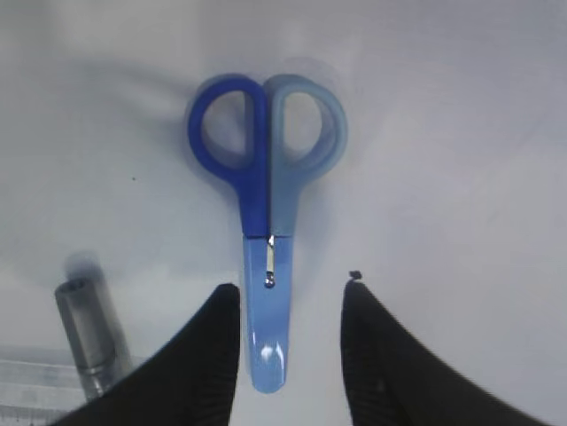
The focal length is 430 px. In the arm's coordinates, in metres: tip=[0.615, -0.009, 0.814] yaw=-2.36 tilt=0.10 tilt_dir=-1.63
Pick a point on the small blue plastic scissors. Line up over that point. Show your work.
Small blue plastic scissors: pixel (266, 222)
Where the gripper would land: (282, 250)
Offset right in the image ~ -0.006 m
Offset up in the image ~ 0.012 m
Image right, in the arm's axes = (cos(yaw), sin(yaw)) = (cos(-2.36), sin(-2.36)) = (-0.710, -0.704)
Image up, in the arm's axes = (-sin(yaw), cos(yaw)) = (0.704, -0.710)
Move = offset right * image right + offset up * image up = -0.006 * (-0.710, -0.704) + 0.012 * (0.704, -0.710) = (0.013, -0.004) m
Goal = tip + move = (0.615, -0.009) + (0.013, -0.004) = (0.628, -0.013) m
Length of the move = sqrt(0.013**2 + (-0.004)**2) = 0.014 m
Already lined up (within 0.02 m)? 0.014 < 0.02, so yes
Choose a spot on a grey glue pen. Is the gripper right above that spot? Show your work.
Grey glue pen: pixel (87, 333)
Where the gripper would land: (282, 250)
Offset right in the image ~ -0.069 m
Offset up in the image ~ -0.026 m
Image right, in the arm's axes = (cos(yaw), sin(yaw)) = (cos(-2.36), sin(-2.36)) = (-0.710, -0.704)
Image up, in the arm's axes = (-sin(yaw), cos(yaw)) = (0.704, -0.710)
Move = offset right * image right + offset up * image up = -0.069 * (-0.710, -0.704) + (-0.026) * (0.704, -0.710) = (0.031, 0.067) m
Goal = tip + move = (0.615, -0.009) + (0.031, 0.067) = (0.646, 0.058) m
Length of the move = sqrt(0.031**2 + 0.067**2) = 0.074 m
Lined up (within 0.02 m)? 0.074 >= 0.02, so no
